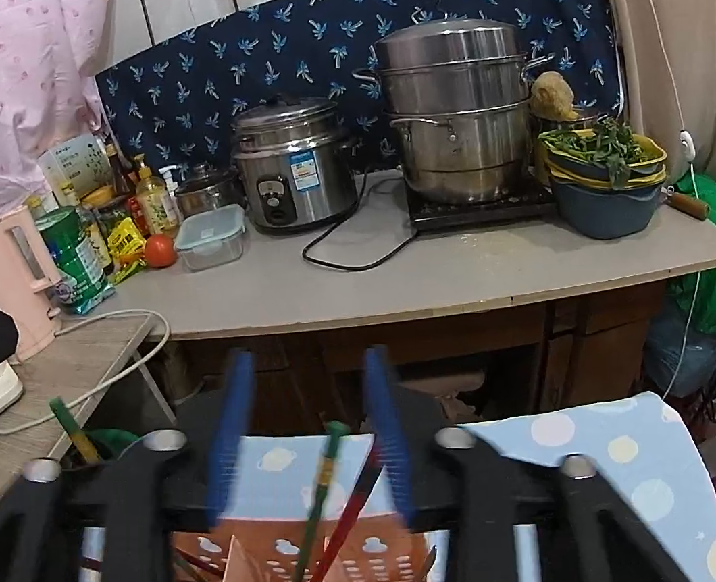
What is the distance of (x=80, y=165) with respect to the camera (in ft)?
3.04

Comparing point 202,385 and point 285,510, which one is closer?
point 285,510

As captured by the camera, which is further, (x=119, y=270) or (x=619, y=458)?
(x=119, y=270)

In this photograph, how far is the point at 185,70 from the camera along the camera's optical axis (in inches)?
37.25

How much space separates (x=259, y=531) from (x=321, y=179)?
0.70m

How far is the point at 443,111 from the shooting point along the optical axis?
646 millimetres

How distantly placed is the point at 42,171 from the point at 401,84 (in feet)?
3.02

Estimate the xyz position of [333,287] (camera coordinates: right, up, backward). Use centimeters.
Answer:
(-3.9, 0.6, -67.3)

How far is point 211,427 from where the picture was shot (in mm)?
82

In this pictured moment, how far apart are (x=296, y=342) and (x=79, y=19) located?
1046mm

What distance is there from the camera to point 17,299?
1.773 feet

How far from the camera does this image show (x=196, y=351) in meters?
0.81

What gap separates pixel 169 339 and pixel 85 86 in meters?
0.85

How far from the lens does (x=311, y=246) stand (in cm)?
81.0

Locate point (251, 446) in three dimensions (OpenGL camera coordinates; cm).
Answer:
(-12.1, -18.7, -46.2)

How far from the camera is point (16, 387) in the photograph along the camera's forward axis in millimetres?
465

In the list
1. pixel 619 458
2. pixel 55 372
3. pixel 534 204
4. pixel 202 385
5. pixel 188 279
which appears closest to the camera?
pixel 619 458

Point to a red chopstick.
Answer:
[351,513]
